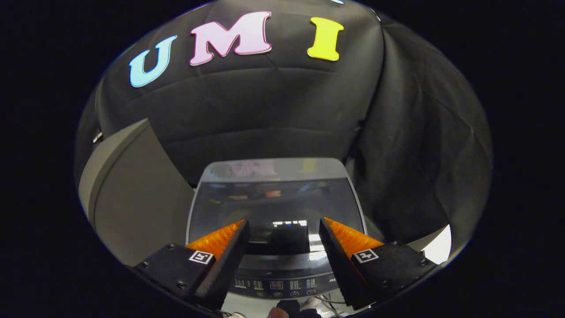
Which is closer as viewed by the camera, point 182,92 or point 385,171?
point 182,92

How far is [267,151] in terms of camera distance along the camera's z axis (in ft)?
2.34

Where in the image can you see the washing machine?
[275, 211]

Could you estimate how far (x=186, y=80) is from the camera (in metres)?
0.36

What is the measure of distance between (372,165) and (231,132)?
2.453 ft

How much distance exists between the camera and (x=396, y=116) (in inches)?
20.39

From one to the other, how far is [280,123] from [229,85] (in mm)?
295

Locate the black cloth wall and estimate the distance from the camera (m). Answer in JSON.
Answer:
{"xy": [265, 115], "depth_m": 0.571}

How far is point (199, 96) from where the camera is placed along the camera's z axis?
1.451ft

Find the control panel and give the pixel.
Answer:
(277, 282)

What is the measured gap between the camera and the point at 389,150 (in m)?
0.59

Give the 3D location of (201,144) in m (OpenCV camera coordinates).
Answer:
(-0.411, -0.115, 0.609)

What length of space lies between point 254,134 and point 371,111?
2.024ft

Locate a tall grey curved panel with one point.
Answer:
(127, 194)

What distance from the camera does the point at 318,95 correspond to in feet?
1.75

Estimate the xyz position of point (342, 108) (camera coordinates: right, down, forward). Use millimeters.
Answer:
(267, -304, 595)

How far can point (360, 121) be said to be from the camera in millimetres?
666

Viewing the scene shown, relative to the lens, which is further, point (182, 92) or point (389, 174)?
point (389, 174)

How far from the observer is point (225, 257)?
7.2 cm

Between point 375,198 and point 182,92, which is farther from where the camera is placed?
point 375,198

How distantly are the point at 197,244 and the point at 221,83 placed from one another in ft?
1.89
